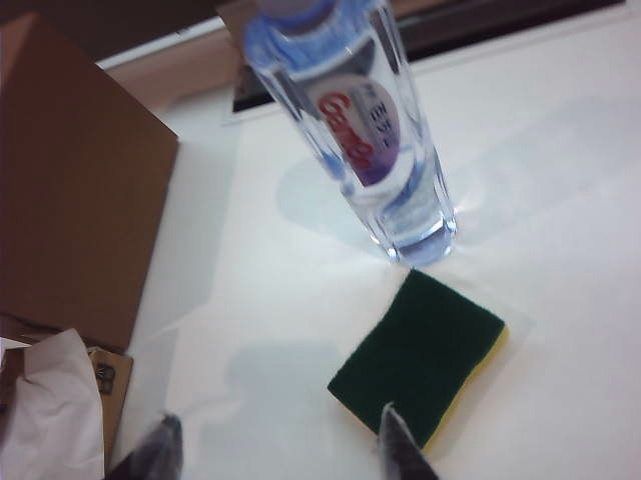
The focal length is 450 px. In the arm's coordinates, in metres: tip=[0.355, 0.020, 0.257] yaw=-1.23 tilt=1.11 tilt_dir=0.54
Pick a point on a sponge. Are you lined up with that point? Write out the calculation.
Sponge: pixel (435, 337)
Where the gripper would land if lowered vertically: (453, 474)
Error right in the picture ~ 0.002 m
Error up in the picture ~ 0.075 m
Picture right, in the arm's axes = (cos(yaw), sin(yaw)) = (cos(-1.23), sin(-1.23)) = (0.334, -0.942)
Picture up, in the arm's axes = (-sin(yaw), cos(yaw)) = (0.942, 0.334)
Move = error right * picture right + error up * picture up = 0.002 * (0.334, -0.942) + 0.075 * (0.942, 0.334) = (0.071, 0.023) m
New position = tip + move = (0.355, 0.020) + (0.071, 0.023) = (0.426, 0.043) m
Length of the move = sqrt(0.071**2 + 0.023**2) = 0.075 m
Lined up (within 0.02 m)? 0.075 >= 0.02, so no
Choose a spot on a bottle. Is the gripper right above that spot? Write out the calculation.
Bottle: pixel (328, 57)
Where the gripper would land if lowered vertically: (453, 474)
Error right in the picture ~ 0.002 m
Error up in the picture ~ 0.128 m
Picture right, in the arm's axes = (cos(yaw), sin(yaw)) = (cos(-1.23), sin(-1.23)) = (0.334, -0.942)
Picture up, in the arm's axes = (-sin(yaw), cos(yaw)) = (0.942, 0.334)
Move = error right * picture right + error up * picture up = 0.002 * (0.334, -0.942) + 0.128 * (0.942, 0.334) = (0.121, 0.041) m
New position = tip + move = (0.355, 0.020) + (0.121, 0.041) = (0.476, 0.061) m
Length of the move = sqrt(0.121**2 + 0.041**2) = 0.128 m
Lined up (within 0.02 m)? 0.128 >= 0.02, so no
